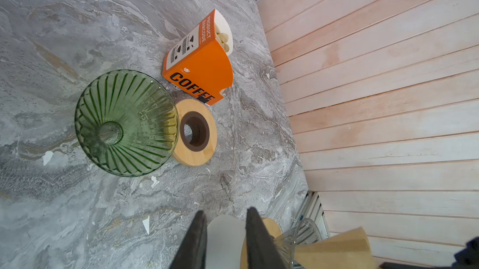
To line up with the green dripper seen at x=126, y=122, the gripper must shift left.
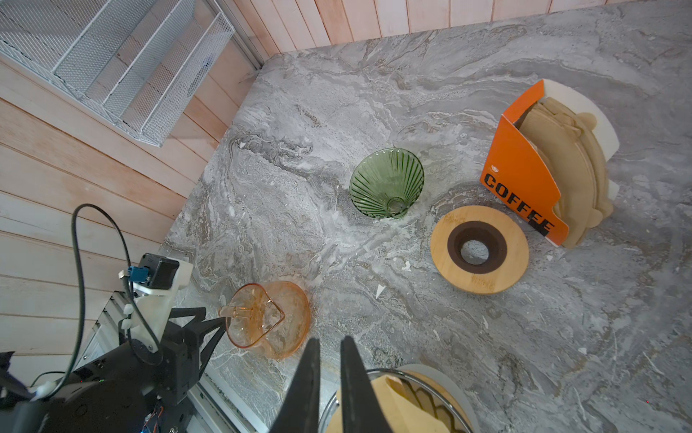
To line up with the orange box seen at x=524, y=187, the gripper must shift right.
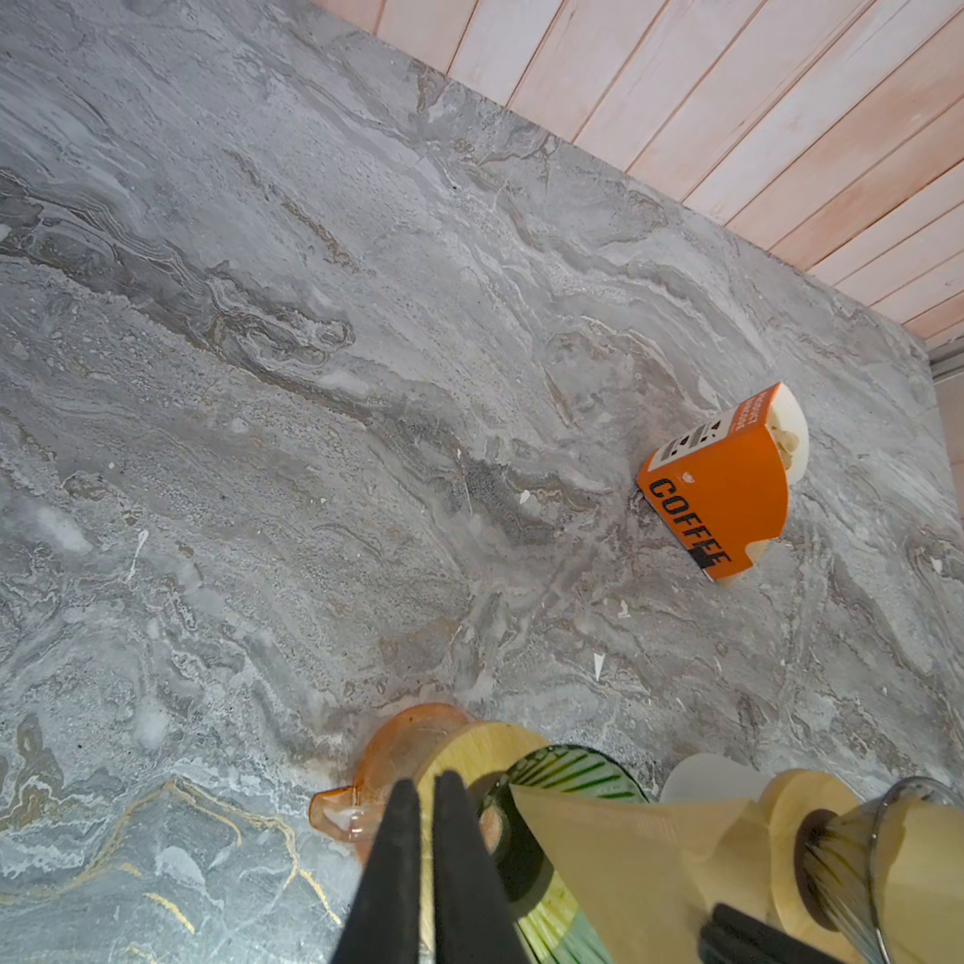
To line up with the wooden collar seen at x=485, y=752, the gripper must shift right.
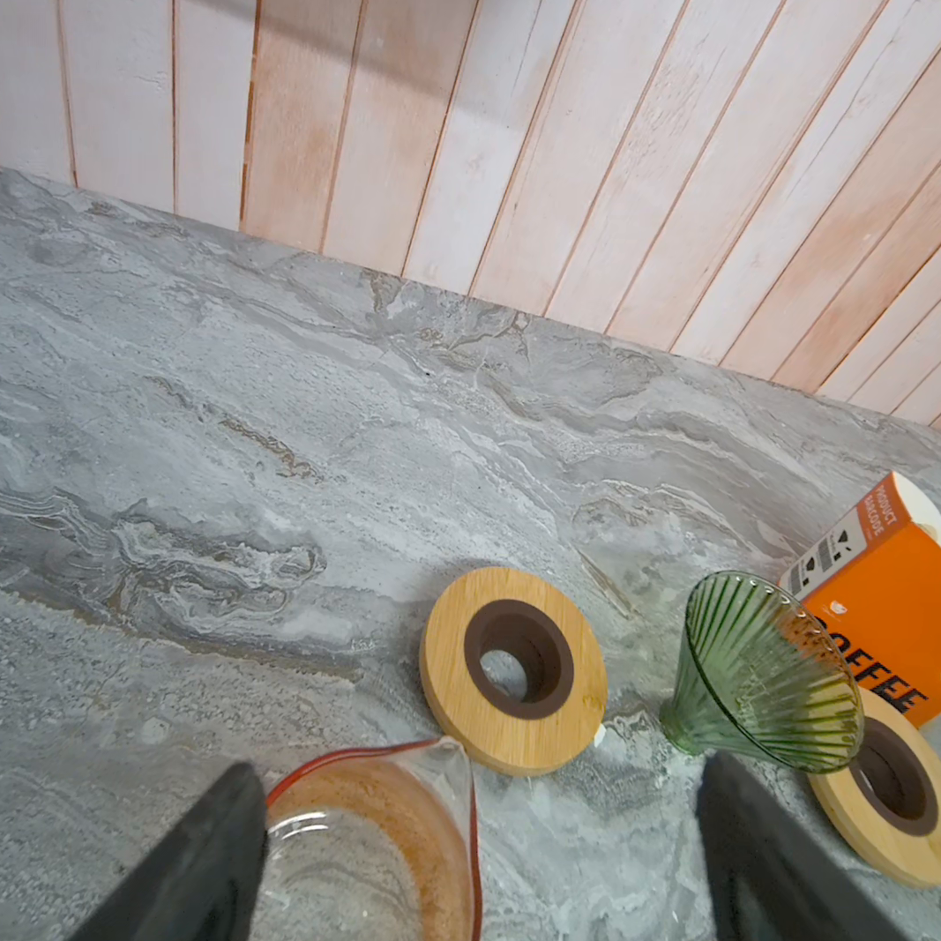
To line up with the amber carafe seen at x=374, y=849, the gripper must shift left.
